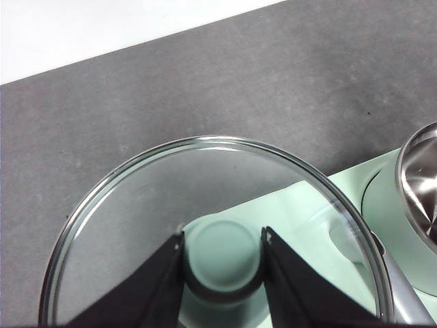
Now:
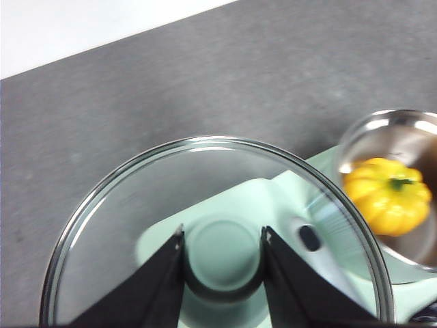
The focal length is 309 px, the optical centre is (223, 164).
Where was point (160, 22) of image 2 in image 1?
[205, 20]
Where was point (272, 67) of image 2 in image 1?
[317, 70]
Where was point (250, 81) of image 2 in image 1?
[294, 83]
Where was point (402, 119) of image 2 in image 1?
out of view
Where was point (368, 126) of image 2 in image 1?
[435, 133]
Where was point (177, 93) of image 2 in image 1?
[220, 92]
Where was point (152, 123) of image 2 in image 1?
[195, 120]
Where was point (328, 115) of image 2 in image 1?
[375, 121]
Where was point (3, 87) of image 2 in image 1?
[50, 77]
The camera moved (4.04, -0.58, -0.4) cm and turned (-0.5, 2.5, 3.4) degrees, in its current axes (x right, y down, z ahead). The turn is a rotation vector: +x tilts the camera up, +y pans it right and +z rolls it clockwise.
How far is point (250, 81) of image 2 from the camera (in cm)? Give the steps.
Same point in image 1: (294, 83)
Lens distortion: small
Without the rotation = (294, 83) rotated by (0.5, -2.5, -3.4) degrees = (275, 77)
Parallax in x = 275 - 250 = 25 px
Pixels from centre = 275 - 223 = 52 px
Depth = (focal length · move right - pixels from centre · move ahead) / parallax = (309 · 4.04 - 52 · (-0.4)) / 25 = (1248.36 - (-20.8)) / 25 = 1269.16 / 25 = 50.8 cm
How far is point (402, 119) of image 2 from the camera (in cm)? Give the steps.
Same point in image 1: out of view, so can't triangulate
Estimated depth ≈ 29.9 cm
